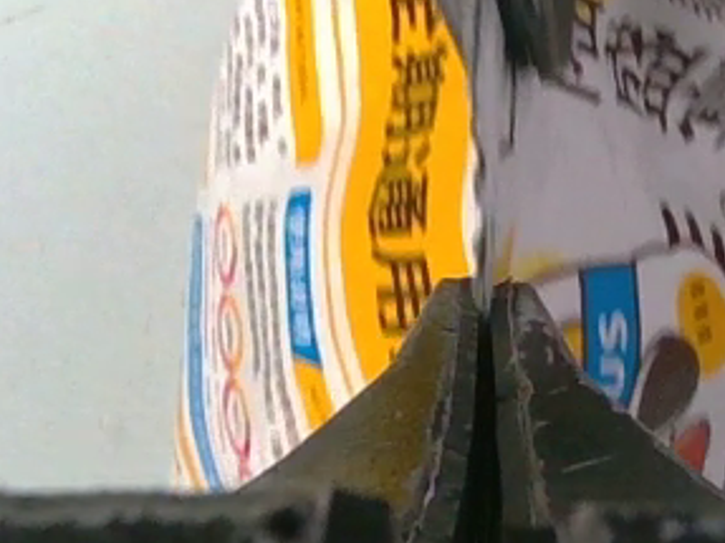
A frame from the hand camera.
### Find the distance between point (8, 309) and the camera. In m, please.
0.429

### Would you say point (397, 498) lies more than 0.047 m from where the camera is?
yes

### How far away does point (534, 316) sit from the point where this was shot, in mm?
128

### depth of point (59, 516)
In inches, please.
1.4

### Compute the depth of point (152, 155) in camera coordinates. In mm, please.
423

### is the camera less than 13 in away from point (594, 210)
yes

